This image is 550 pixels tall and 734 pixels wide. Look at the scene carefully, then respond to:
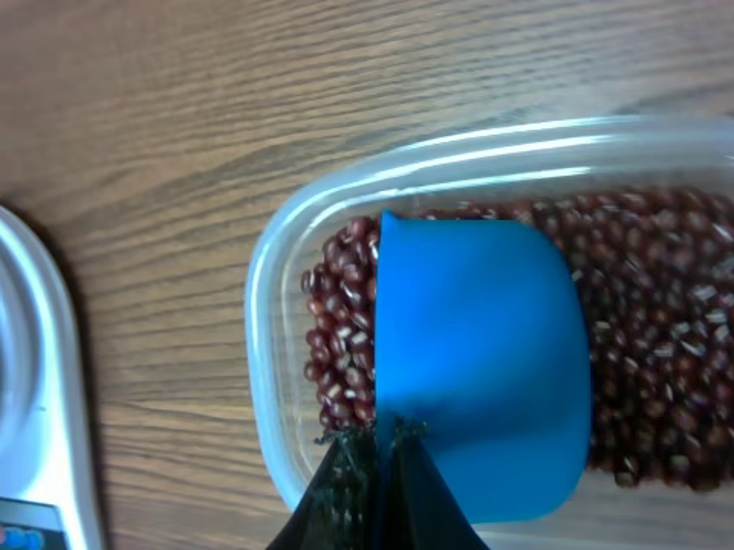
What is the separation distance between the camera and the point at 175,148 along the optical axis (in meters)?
0.24

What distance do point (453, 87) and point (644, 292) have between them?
0.10 meters

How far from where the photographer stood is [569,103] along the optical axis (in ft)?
0.58

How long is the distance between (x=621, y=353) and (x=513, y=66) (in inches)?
4.38

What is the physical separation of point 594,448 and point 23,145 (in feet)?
1.02

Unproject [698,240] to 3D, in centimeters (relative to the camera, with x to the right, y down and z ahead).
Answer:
(9.5, -1.0, 13.7)

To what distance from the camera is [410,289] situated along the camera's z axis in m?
0.11

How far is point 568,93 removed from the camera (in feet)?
0.58

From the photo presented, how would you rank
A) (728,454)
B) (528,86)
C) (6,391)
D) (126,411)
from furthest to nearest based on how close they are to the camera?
(126,411), (6,391), (528,86), (728,454)

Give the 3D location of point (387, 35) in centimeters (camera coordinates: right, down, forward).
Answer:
(0.9, -9.7, 19.9)

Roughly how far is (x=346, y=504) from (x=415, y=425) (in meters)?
0.04

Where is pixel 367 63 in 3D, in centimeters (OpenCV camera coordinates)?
(0.1, -8.7, 20.3)

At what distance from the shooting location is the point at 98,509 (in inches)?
10.83

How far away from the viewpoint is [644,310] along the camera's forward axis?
0.15 metres

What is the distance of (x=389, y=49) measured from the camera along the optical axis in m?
0.20

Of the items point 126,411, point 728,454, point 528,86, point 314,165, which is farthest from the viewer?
point 126,411

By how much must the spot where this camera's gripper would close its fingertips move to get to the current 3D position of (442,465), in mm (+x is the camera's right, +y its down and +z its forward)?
(11, 4, 5)

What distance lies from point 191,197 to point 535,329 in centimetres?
18.5

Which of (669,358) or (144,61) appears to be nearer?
(669,358)

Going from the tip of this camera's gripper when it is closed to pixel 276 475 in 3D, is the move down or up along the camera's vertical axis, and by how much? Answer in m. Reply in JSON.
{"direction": "down", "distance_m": 0.026}

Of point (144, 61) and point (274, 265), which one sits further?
point (144, 61)

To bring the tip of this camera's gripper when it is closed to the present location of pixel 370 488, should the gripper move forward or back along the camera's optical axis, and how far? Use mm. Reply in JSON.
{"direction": "back", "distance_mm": 25}

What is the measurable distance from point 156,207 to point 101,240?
40 mm

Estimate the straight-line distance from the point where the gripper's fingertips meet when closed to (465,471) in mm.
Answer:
18

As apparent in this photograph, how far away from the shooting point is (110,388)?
0.876ft

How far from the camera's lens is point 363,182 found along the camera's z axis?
137mm

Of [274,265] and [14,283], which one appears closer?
[274,265]
